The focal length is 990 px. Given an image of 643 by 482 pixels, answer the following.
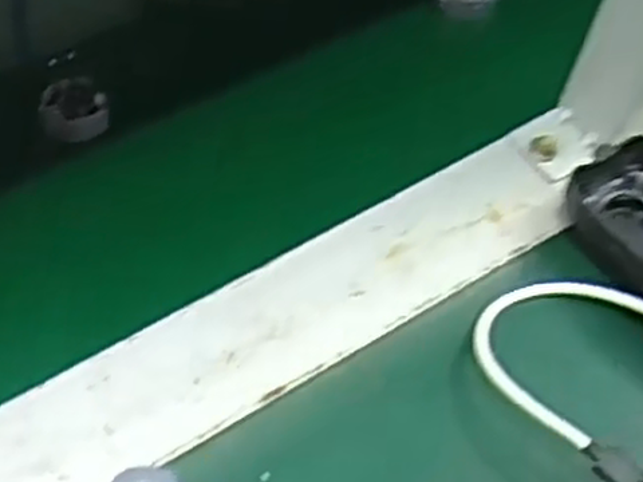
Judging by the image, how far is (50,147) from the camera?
1.368 ft

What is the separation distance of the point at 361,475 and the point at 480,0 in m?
0.247

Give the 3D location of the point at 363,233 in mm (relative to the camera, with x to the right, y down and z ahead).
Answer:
(17, -3, 399)

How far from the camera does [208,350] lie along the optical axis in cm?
36.3

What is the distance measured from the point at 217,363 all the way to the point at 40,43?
2.172 feet

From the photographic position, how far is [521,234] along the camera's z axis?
0.402 m

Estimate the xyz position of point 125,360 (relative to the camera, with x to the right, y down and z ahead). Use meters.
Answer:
(-0.072, 0.044, 0.358)

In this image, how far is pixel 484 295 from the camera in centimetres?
38.2

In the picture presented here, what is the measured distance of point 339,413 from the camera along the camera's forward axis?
0.355 metres

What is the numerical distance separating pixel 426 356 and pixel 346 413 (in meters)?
0.038

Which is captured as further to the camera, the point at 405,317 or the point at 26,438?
the point at 405,317

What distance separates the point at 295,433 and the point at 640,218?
16.6cm

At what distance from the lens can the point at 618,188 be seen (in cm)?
40.9

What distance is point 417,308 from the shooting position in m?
0.381

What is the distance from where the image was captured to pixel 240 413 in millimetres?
351

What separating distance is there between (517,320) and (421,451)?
0.205ft

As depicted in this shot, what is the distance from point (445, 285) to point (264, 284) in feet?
0.230

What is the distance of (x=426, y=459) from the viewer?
35.0 centimetres

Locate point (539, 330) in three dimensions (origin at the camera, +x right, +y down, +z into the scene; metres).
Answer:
(0.080, 0.033, 0.372)

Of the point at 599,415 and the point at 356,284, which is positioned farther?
the point at 356,284

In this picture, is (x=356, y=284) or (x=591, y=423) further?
(x=356, y=284)
